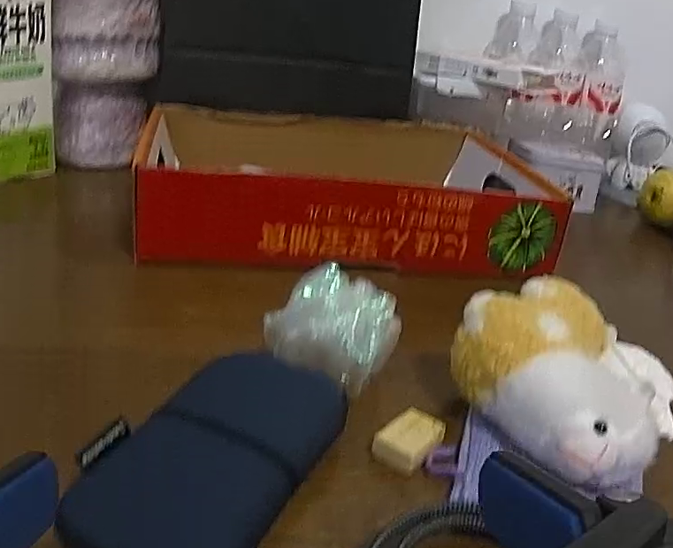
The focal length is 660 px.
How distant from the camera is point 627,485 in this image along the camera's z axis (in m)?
0.276

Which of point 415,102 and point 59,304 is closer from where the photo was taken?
point 59,304

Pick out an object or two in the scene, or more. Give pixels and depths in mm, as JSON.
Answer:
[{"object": "small yellow block", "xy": [408, 437], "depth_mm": 290}, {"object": "shiny iridescent ball", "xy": [335, 325], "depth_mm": 313}, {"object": "red open cardboard box", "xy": [344, 227], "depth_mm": 461}, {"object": "navy pouch", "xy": [198, 484], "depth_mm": 224}, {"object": "milk carton", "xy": [10, 77], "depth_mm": 546}, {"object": "plush hamster", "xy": [565, 378], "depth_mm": 283}]

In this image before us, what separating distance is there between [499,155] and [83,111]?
1.358ft

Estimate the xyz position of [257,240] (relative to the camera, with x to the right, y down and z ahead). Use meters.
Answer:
(-0.054, -0.023, 0.453)

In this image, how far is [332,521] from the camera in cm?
25.2

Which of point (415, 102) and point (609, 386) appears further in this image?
point (415, 102)

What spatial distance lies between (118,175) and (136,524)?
0.485 metres

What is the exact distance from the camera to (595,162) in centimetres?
70.7

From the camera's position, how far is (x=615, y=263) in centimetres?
58.4

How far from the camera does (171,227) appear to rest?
437 millimetres

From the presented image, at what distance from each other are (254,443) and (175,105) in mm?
463

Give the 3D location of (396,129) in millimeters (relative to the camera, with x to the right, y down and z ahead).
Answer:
(63, -148, 668)

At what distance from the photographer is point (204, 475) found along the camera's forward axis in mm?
227

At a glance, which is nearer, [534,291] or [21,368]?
[21,368]

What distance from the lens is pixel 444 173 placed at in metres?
0.698

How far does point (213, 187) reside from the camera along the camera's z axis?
430 millimetres

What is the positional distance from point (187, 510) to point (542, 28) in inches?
29.51
